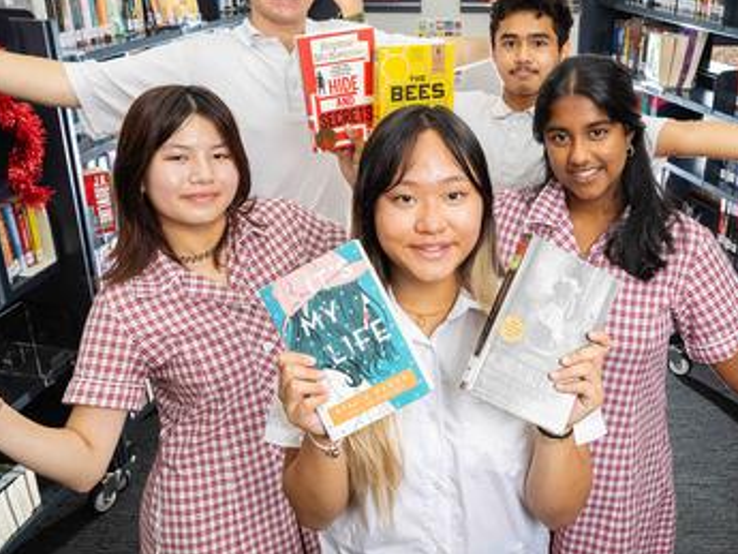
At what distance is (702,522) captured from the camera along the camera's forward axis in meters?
3.10

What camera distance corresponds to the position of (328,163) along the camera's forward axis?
2.36 meters

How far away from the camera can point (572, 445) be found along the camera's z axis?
1.22 m

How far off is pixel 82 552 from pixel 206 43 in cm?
196

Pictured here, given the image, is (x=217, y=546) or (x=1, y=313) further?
(x=1, y=313)

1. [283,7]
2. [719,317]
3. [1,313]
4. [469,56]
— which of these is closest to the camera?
[719,317]

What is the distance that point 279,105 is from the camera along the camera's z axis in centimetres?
231

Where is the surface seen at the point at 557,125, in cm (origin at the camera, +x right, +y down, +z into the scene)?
(39, -32, 166)

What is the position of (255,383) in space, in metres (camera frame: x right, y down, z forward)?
(-0.22, 0.21, 1.61)

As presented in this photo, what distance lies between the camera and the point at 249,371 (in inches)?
62.8

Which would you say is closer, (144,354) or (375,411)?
(375,411)

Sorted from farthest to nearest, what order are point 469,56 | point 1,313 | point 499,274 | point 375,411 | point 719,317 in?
point 469,56 → point 1,313 → point 719,317 → point 499,274 → point 375,411

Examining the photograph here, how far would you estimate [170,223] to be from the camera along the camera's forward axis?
1617 mm

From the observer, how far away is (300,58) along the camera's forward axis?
174cm

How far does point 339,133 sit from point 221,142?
1.08 ft

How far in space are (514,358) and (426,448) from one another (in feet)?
0.72

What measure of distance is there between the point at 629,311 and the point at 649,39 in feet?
10.6

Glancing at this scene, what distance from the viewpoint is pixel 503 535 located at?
4.28 feet

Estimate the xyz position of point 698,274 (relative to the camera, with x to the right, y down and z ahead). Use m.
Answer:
(0.66, 0.00, 1.60)

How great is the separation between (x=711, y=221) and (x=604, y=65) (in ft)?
9.33

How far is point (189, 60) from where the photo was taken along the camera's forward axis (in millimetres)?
2323

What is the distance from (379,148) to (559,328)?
0.38 meters

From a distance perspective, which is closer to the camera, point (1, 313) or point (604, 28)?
point (1, 313)
